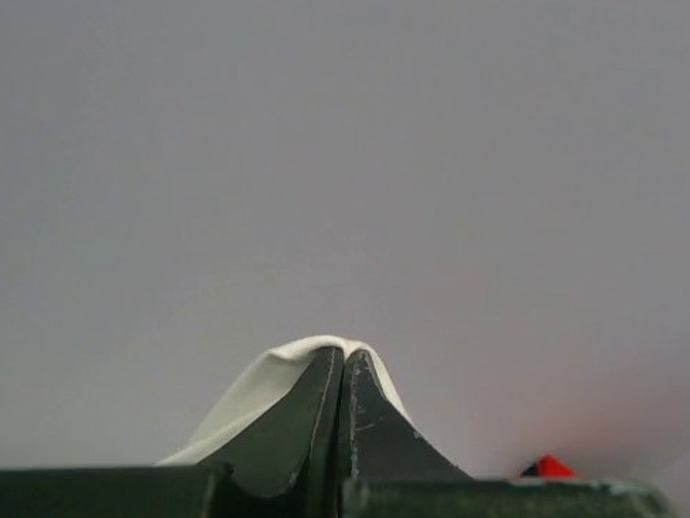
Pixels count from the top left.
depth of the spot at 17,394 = 0.48 metres.
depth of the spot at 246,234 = 0.41 metres.
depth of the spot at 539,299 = 0.52 metres.
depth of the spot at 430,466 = 0.07 metres.
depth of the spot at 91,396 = 0.50 metres.
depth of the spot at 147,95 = 0.34 metres.
